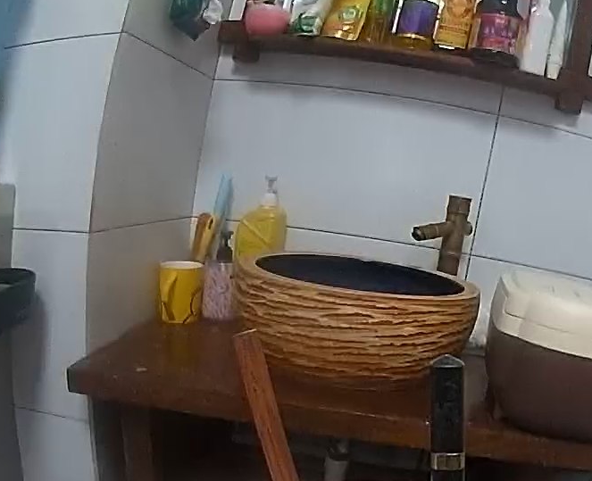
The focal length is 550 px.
What distance is pixel (278, 277) from the camera at?
Answer: 74.4 cm
What distance is pixel (412, 381) from the camera at?
Answer: 74.2 cm
What distance is pixel (496, 111) from the camera at?
Answer: 104.6 cm
What distance is pixel (306, 268) from the camera at?
Answer: 100.5 cm
What distance is pixel (525, 201) from the camera at?
Answer: 104.5 cm
